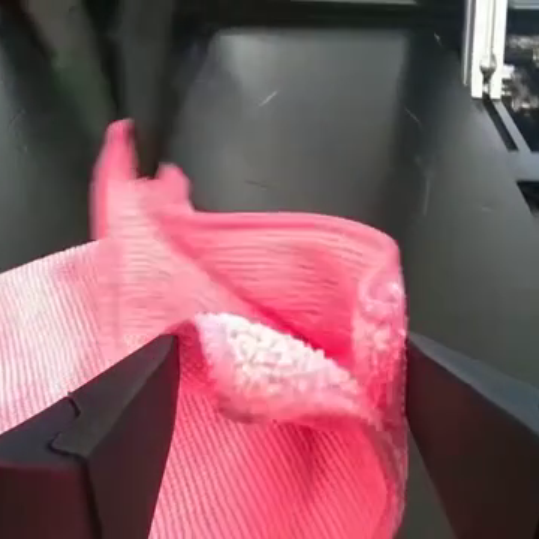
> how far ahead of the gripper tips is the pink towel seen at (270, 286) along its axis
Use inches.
Projected onto the approach axis, the distance from the fingertips to the pink towel seen at (270, 286) comes to 1.0 inches.
